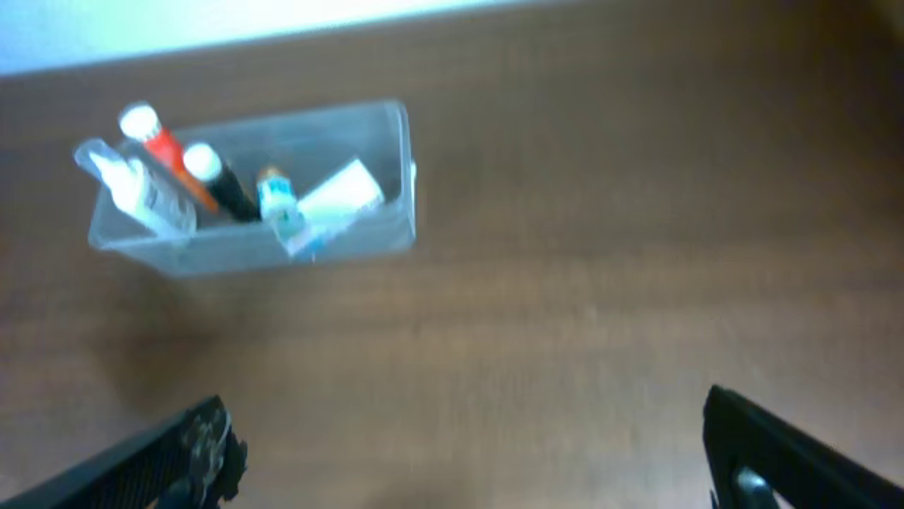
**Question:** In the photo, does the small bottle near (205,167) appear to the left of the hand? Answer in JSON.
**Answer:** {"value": true}

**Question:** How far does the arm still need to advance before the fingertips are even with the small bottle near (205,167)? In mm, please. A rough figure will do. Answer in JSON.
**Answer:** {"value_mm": 375}

